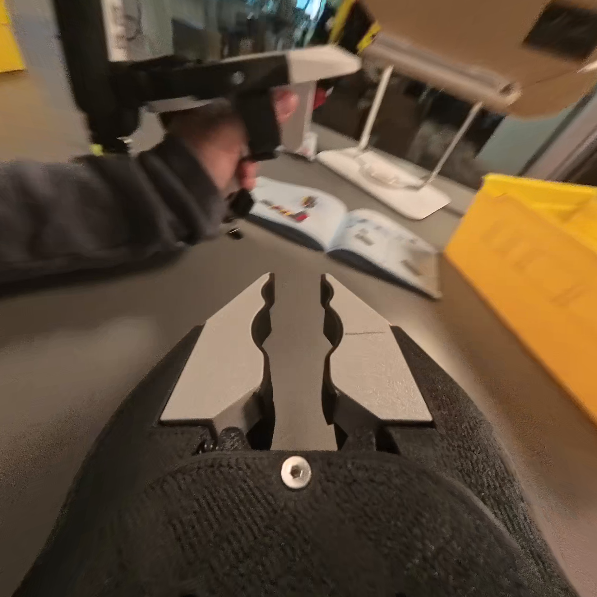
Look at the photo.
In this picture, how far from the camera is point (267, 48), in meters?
approx. 3.862 meters
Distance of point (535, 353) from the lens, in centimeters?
approx. 25.1 centimeters
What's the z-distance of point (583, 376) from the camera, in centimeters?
approx. 21.6 centimeters
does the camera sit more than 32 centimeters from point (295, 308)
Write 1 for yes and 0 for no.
0
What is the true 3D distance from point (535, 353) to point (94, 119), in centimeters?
approx. 41.8 centimeters
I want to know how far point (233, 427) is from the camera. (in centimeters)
approx. 6.6 centimeters
